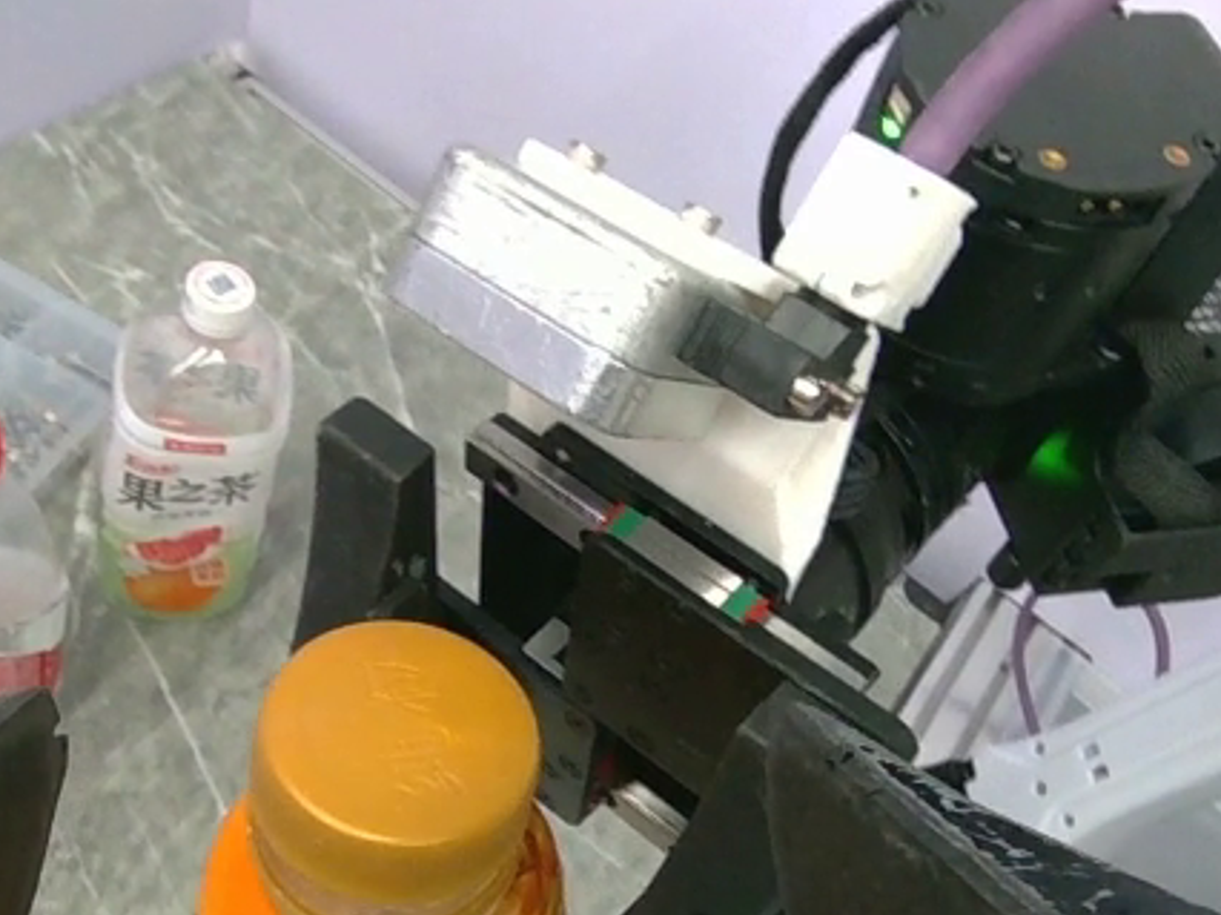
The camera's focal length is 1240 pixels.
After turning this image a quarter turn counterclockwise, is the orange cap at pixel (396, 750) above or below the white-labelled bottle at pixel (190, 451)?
above
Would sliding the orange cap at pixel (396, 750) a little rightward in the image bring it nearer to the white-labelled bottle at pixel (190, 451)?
no
